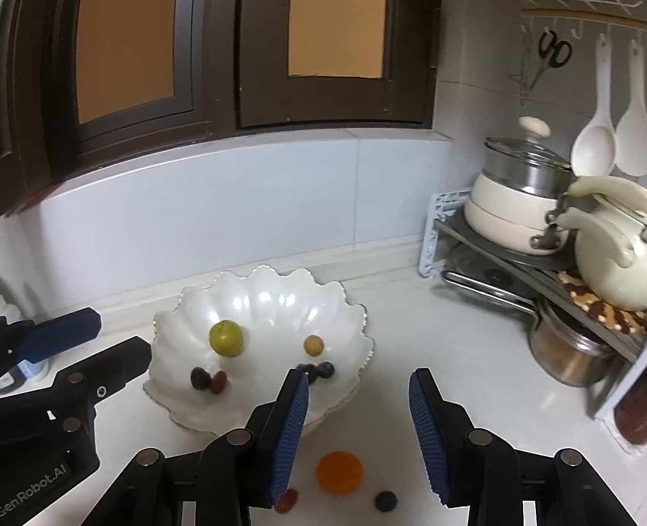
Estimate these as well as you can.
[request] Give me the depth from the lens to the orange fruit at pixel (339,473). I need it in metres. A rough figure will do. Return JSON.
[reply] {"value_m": 0.25}
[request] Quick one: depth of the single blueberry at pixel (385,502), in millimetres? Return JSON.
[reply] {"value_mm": 231}
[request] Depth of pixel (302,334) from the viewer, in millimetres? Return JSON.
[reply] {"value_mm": 439}
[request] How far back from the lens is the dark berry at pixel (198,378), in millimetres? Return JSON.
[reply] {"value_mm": 343}
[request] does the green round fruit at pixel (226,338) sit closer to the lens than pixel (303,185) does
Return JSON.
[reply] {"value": true}
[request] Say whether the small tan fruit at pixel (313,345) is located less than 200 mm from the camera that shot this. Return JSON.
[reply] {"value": false}
